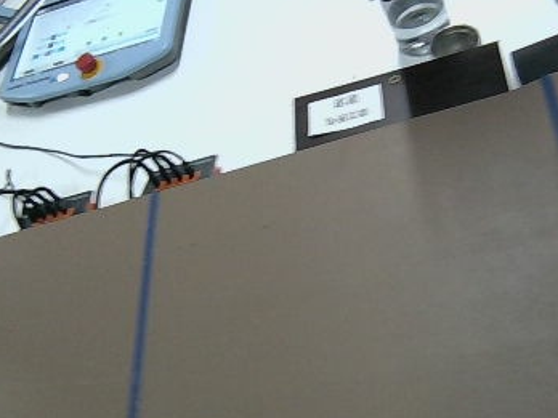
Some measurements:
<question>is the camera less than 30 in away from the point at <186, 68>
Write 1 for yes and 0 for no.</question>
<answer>0</answer>
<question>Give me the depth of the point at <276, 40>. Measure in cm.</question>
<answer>about 98.8 cm</answer>
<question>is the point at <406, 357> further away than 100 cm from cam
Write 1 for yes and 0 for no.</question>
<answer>0</answer>
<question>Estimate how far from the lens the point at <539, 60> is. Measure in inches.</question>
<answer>about 30.2 in</answer>
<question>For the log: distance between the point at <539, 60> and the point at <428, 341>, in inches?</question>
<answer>about 14.6 in</answer>
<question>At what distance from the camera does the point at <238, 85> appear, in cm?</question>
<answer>about 97.1 cm</answer>
